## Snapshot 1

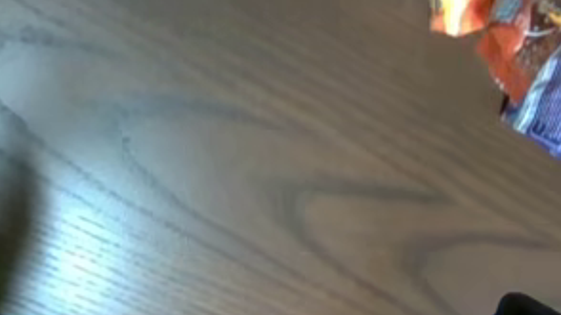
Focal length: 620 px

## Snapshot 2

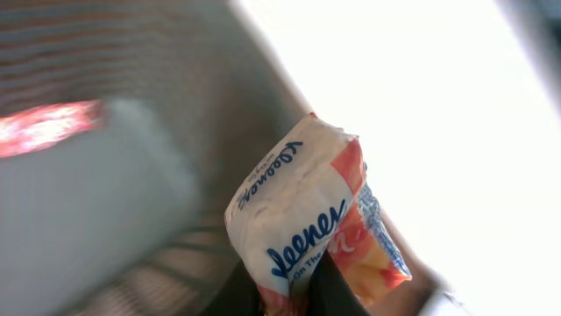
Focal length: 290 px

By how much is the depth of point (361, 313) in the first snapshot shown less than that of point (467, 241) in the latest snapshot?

149 millimetres

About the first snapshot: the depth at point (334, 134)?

365 millimetres

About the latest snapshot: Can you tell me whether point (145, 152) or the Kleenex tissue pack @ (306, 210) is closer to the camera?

The Kleenex tissue pack @ (306, 210)

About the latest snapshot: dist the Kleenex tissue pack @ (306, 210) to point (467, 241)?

639 millimetres

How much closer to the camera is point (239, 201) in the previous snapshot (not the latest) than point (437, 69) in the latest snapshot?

66 millimetres

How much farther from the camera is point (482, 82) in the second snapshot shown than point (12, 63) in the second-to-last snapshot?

98 millimetres

